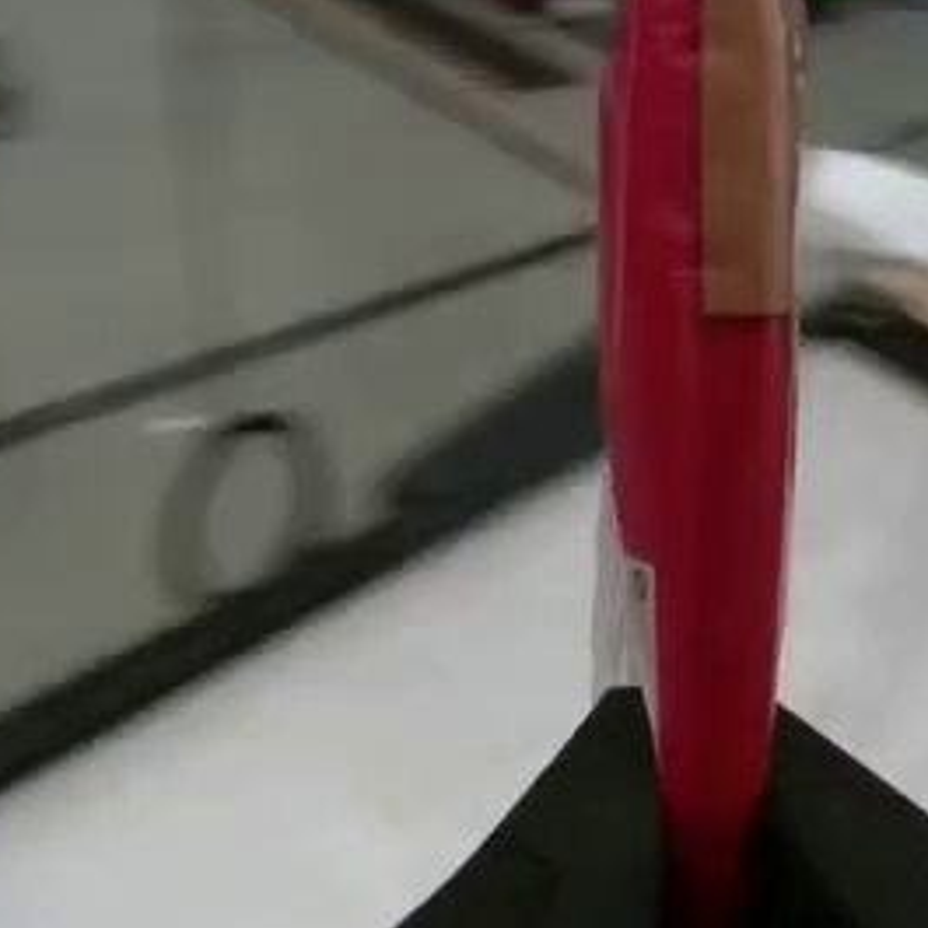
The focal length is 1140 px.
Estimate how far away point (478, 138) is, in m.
3.211
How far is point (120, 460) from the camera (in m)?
1.926
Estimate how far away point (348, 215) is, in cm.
271.7
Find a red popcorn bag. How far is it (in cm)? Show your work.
Pixel: (698, 92)
Edge pixels: (612, 451), (794, 454)
Span in pixels = sqrt((794 - 612)**2 + (454 - 451)**2) = 182 px
True span ~ 1.3 cm
Depth = focal length * true span / span in pixels = 1140 * 1.3 / 182 = 8.1 cm
